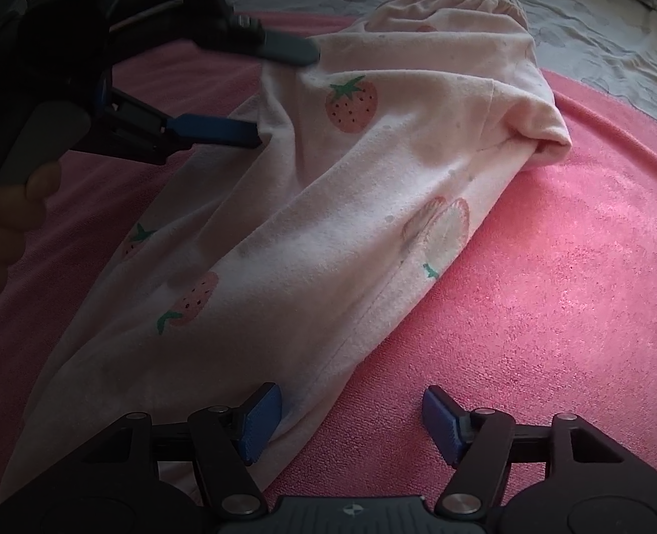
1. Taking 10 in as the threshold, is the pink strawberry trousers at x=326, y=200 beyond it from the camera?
No.
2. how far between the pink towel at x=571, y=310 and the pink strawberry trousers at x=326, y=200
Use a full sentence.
The actual distance between the pink towel at x=571, y=310 and the pink strawberry trousers at x=326, y=200 is close to 5.3 in.
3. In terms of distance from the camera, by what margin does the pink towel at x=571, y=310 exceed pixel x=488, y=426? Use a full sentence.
The pink towel at x=571, y=310 is farther from the camera than pixel x=488, y=426 by 3.3 in.
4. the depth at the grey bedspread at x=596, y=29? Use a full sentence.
Seen from the camera, the grey bedspread at x=596, y=29 lies at a depth of 12.1 in.
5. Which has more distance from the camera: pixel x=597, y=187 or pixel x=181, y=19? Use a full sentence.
Of pixel x=181, y=19 and pixel x=597, y=187, the more remote from the camera is pixel x=597, y=187.
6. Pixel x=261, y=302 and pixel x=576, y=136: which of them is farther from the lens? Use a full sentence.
Of pixel x=261, y=302 and pixel x=576, y=136, the more remote from the camera is pixel x=576, y=136.
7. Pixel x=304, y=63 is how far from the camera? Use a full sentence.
Measured from the camera, pixel x=304, y=63 is 5.2 in away.
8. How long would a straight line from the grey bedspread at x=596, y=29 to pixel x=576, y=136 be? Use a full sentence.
Pixel x=576, y=136 lies at a distance from the grey bedspread at x=596, y=29 of about 10.8 in.
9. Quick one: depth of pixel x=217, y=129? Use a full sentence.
The image puts pixel x=217, y=129 at a depth of 7.6 in.
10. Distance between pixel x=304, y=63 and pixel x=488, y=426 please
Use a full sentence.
Measured in 3D, the distance from pixel x=304, y=63 to pixel x=488, y=426 is 5.5 in.
